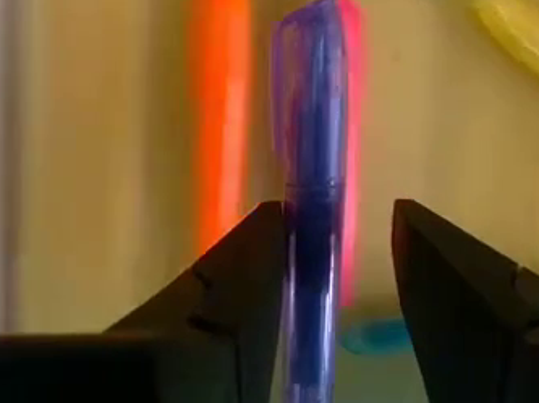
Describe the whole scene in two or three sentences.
A shiny purple pen or marker stands out in the middle of the view, with the two dark jaws of a gripper coming in from below. Behind it, out of focus, are long orange and pink objects, a yellow object in the top right corner and a teal one lower down. They are seen against a pale beige background.
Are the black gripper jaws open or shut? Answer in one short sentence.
The jaws are open, with a gap between them.
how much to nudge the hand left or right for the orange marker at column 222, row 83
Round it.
I'd say 1 inch to the left.
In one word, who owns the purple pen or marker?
Unknown
